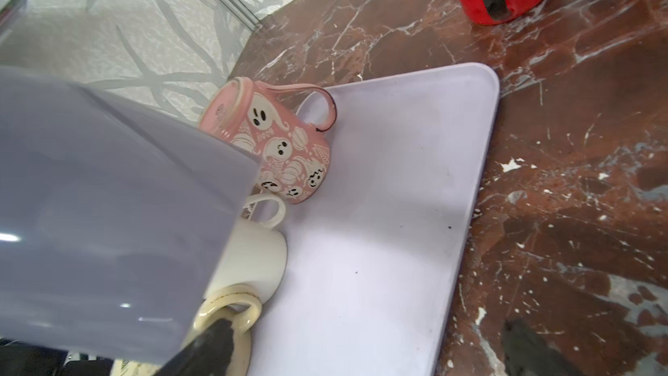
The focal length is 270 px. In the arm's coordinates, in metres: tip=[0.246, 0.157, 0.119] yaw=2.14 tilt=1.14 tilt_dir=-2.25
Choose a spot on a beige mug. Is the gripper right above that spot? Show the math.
Beige mug: pixel (131, 372)
Going straight down, the gripper lands at: (463, 344)
Offset right in the picture ≈ -0.240 m
Offset up in the picture ≈ -0.013 m
Picture right, in the arm's axes = (cos(yaw), sin(yaw)) = (cos(2.14), sin(2.14)) = (-0.539, 0.842)
Picture up, in the arm's axes = (-sin(yaw), cos(yaw)) = (-0.842, -0.539)
Move = offset right · picture right + offset up · picture up = -0.240 · (-0.539, 0.842) + (-0.013) · (-0.842, -0.539) = (0.140, -0.195) m
Goal = tip + move = (0.246, 0.157) + (0.140, -0.195) = (0.386, -0.038) m
Length of the move = √(0.140² + (-0.195)²) = 0.240 m
Lined up (within 0.02 m)? 0.240 ≥ 0.02, so no
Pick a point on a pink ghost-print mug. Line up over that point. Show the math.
Pink ghost-print mug: pixel (244, 118)
Going straight down, the gripper lands at: (463, 344)
Offset right in the picture ≈ -0.123 m
Offset up in the picture ≈ 0.162 m
Picture right, in the arm's axes = (cos(yaw), sin(yaw)) = (cos(2.14), sin(2.14)) = (-0.539, 0.842)
Picture up, in the arm's axes = (-sin(yaw), cos(yaw)) = (-0.842, -0.539)
Move = offset right · picture right + offset up · picture up = -0.123 · (-0.539, 0.842) + 0.162 · (-0.842, -0.539) = (-0.070, -0.191) m
Goal = tip + move = (0.246, 0.157) + (-0.070, -0.191) = (0.176, -0.034) m
Length of the move = √((-0.070)² + (-0.191)²) = 0.203 m
Already lined up (within 0.02 m)? 0.203 ≥ 0.02, so no
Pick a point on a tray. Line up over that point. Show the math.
Tray: pixel (348, 329)
Going straight down, the gripper lands at: (463, 344)
Offset right in the picture ≈ -0.090 m
Offset up in the picture ≈ 0.014 m
Picture right, in the arm's axes = (cos(yaw), sin(yaw)) = (cos(2.14), sin(2.14)) = (-0.539, 0.842)
Picture up, in the arm's axes = (-sin(yaw), cos(yaw)) = (-0.842, -0.539)
Move = offset right · picture right + offset up · picture up = -0.090 · (-0.539, 0.842) + 0.014 · (-0.842, -0.539) = (0.037, -0.083) m
Goal = tip + move = (0.246, 0.157) + (0.037, -0.083) = (0.283, 0.074) m
Length of the move = √(0.037² + (-0.083)²) = 0.091 m
Already lined up (within 0.02 m)? 0.091 ≥ 0.02, so no
